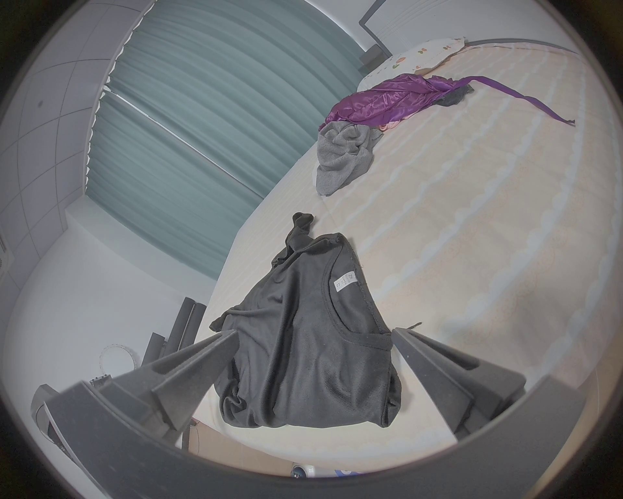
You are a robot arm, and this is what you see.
From where the picture was taken, the spot at pixel (183, 182) is about 145.7 cm away.
The spot at pixel (430, 279) has a depth from the camera of 14.7 cm.
The spot at pixel (208, 292) sits 226.6 cm from the camera.
Along the camera's viewing axis, the spot at pixel (463, 278) is 12.1 cm out.
Out of the spot at pixel (326, 177) and the spot at pixel (289, 133), closest to the camera is the spot at pixel (326, 177).
The distance between the lens and the spot at pixel (403, 109) is 32.0 cm.
